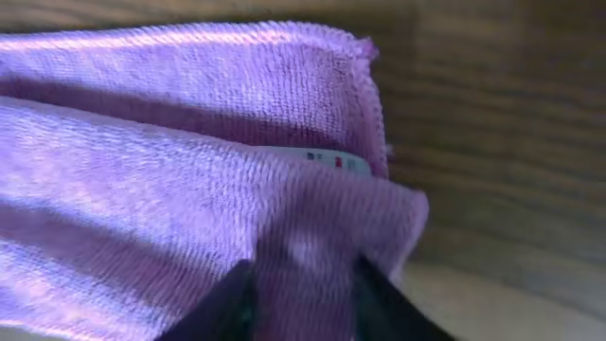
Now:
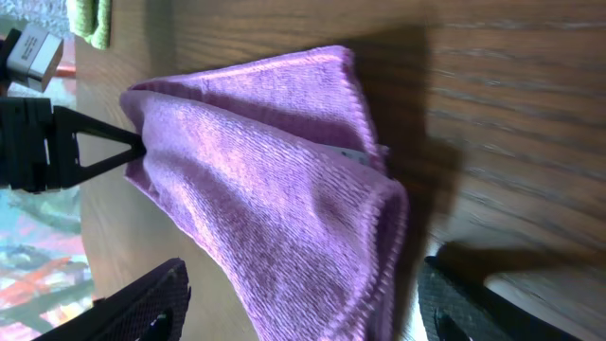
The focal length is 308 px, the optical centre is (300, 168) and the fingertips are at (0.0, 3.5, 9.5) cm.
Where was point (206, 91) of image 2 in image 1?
[4, 73]
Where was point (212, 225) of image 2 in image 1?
[90, 288]
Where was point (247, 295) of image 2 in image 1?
out of view
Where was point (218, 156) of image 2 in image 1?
[72, 185]
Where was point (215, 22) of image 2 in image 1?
out of view
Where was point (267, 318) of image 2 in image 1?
out of view
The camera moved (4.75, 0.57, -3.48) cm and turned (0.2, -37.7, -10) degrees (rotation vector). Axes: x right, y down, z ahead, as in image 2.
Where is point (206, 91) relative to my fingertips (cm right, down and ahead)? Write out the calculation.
In image 1: (4, 73)
Lens distortion: small
Without the rotation = (4, 73) rotated by (-0.2, 37.7, 10) degrees = (280, 78)
Disparity in x = 280 - 206 = 74 px
Pixels from centre = 280 - 300 = -20 px
Depth = (focal length · move right - pixels from centre · move ahead) / disparity = (308 · 4.75 - (-20) · (-3.48)) / 74 = (1463 - 69.6) / 74 = 1393.4 / 74 = 18.8 cm
Right of the camera = (x - centre x) · depth / focal length = (206 - 300) · 18.8 / 308 = -5.7 cm
Down from the camera = (y - centre y) · depth / focal length = (91 - 168) · 18.8 / 308 = -4.7 cm
From the fingertips = (right, down, depth) - fingertips = (-5.7, -4.7, 18.8) - (0.0, 3.5, 9.5) = (-5.7, -8.2, 9.3) cm
Would closing now pinch that exact spot? no
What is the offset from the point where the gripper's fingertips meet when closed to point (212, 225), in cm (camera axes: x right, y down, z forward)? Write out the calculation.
In image 1: (90, 288)
Lens distortion: small
Without the rotation = (90, 288) rotated by (-0.2, 37.7, 10) degrees = (304, 252)
Disparity in x = 304 - 212 = 92 px
Pixels from centre = 304 - 300 = 4 px
Depth = (focal length · move right - pixels from centre · move ahead) / disparity = (308 · 4.75 - 4 · (-3.48)) / 92 = (1463 - (-13.92)) / 92 = 1476.92 / 92 = 16.1 cm
Right of the camera = (x - centre x) · depth / focal length = (212 - 300) · 16.1 / 308 = -4.6 cm
Down from the camera = (y - centre y) · depth / focal length = (225 - 168) · 16.1 / 308 = 3.0 cm
From the fingertips = (right, down, depth) - fingertips = (-4.6, 3.0, 16.1) - (0.0, 3.5, 9.5) = (-4.6, -0.5, 6.6) cm
Would closing now pinch that exact spot? no
